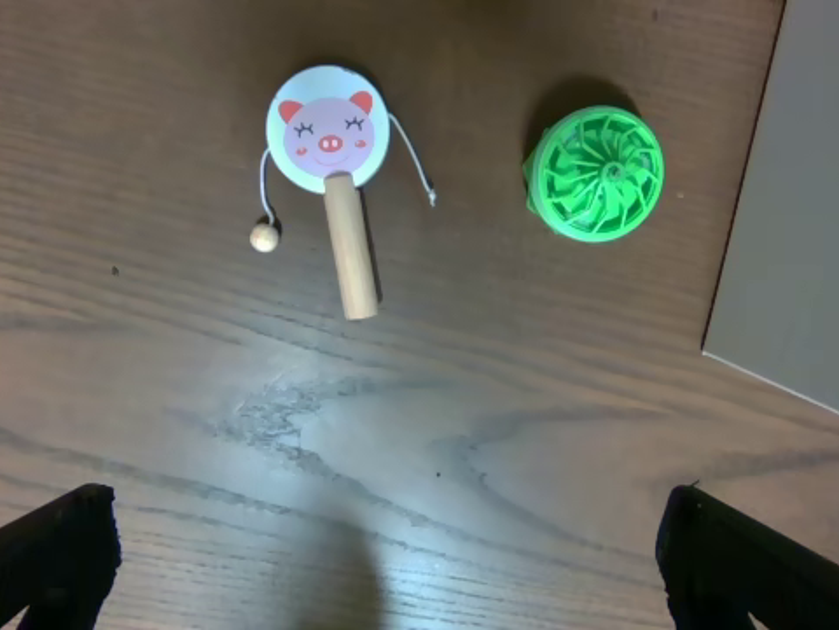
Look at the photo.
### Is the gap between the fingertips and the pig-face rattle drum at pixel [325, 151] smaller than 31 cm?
yep

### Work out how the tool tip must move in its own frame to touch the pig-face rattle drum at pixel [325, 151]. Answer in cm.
left 2.1, up 3.1 and forward 16.4

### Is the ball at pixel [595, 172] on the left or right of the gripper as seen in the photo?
right

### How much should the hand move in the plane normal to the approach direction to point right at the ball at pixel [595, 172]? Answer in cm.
right 8.2 and up 2.6

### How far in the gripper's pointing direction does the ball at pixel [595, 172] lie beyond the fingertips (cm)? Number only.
14.7

